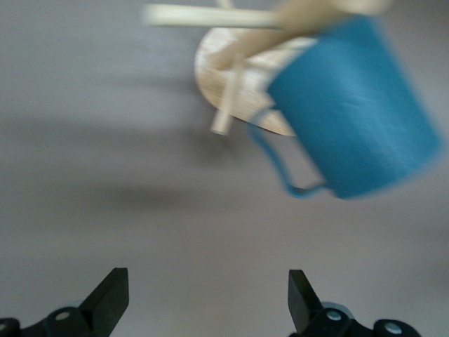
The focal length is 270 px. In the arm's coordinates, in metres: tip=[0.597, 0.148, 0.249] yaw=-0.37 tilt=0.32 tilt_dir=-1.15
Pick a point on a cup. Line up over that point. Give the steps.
Cup: pixel (344, 95)
Going straight down, the gripper lands at: (179, 163)
Offset right in the picture ≈ 0.081 m
Offset up in the picture ≈ 0.103 m
Picture right, in the arm's axes = (cos(yaw), sin(yaw)) = (cos(-0.37), sin(-0.37)) = (0.932, -0.362)
Picture up, in the arm's axes = (-sin(yaw), cos(yaw)) = (0.362, 0.932)
Move = offset right × picture right + offset up × picture up = 0.081 × (0.932, -0.362) + 0.103 × (0.362, 0.932) = (0.113, 0.067) m
New position = tip + move = (0.597, 0.148) + (0.113, 0.067) = (0.710, 0.215) m
Length of the move = √(0.113² + 0.067²) = 0.131 m
Lined up before moving (within 0.02 m)? 0.131 ≥ 0.02, so no
